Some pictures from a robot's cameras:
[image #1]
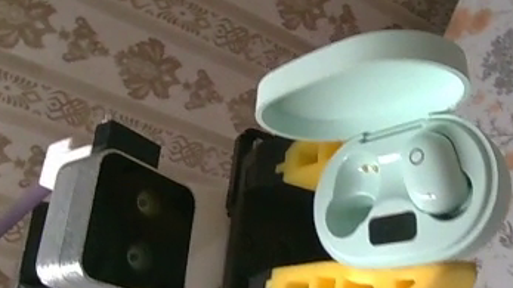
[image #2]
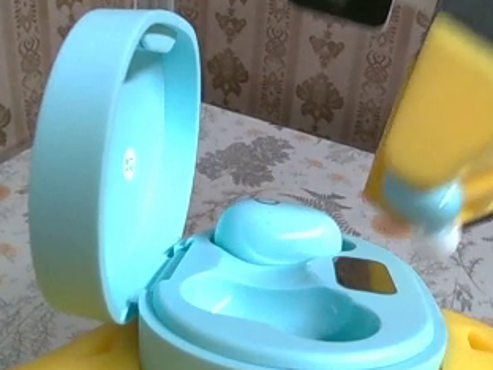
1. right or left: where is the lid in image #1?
Right.
